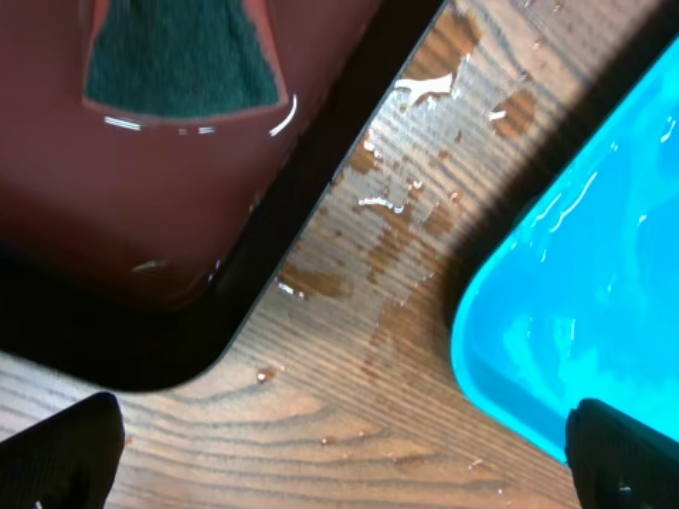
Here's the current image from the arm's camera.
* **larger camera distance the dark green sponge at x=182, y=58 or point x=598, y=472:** the dark green sponge at x=182, y=58
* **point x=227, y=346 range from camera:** 13cm
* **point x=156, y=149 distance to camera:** 14cm
